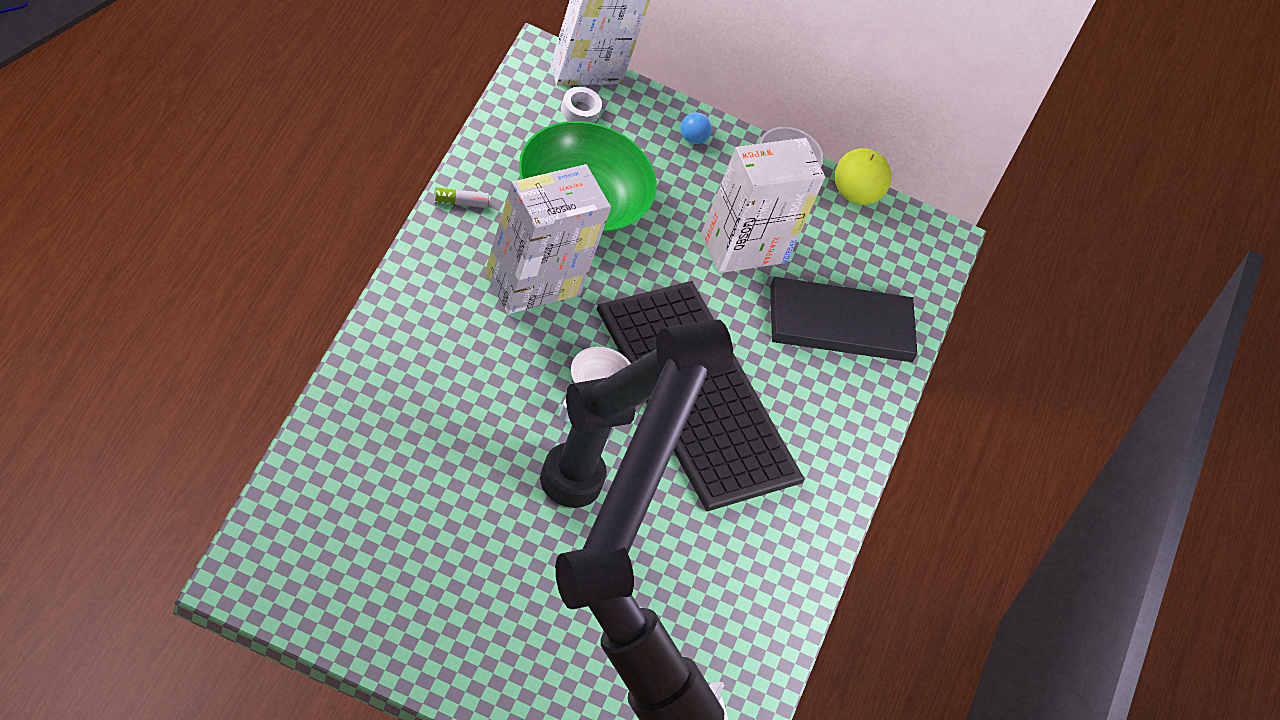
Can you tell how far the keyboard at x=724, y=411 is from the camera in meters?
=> It's roughly 3.08 meters from the lens.
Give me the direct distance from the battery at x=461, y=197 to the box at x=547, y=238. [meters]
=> approx 0.21 meters
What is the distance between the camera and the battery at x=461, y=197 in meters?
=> 3.18 meters.
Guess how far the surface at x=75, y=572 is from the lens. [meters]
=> 3.65 meters or so.
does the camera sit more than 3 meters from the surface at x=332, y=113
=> Yep
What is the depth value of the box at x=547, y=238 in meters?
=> About 3.01 meters from the camera.
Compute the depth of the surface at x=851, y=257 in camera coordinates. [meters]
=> Maybe 3.29 meters.
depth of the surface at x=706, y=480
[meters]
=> Roughly 3.02 meters from the viewpoint.
